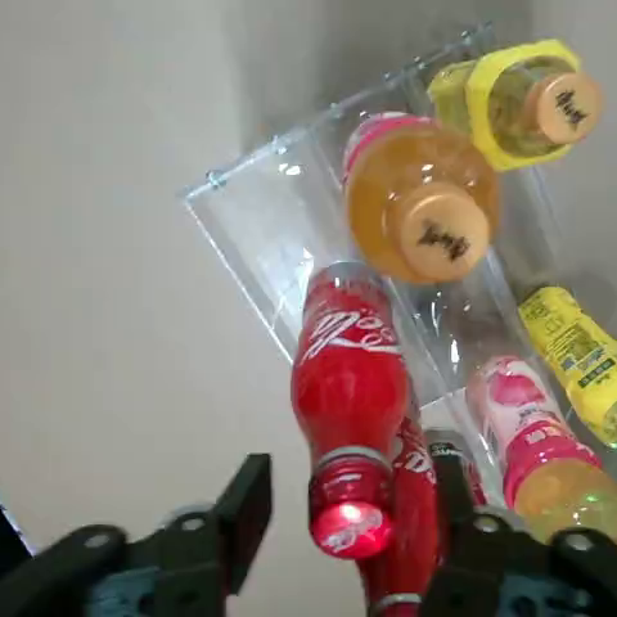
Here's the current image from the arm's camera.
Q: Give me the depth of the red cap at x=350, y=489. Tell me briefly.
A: About 6.0 inches from the camera.
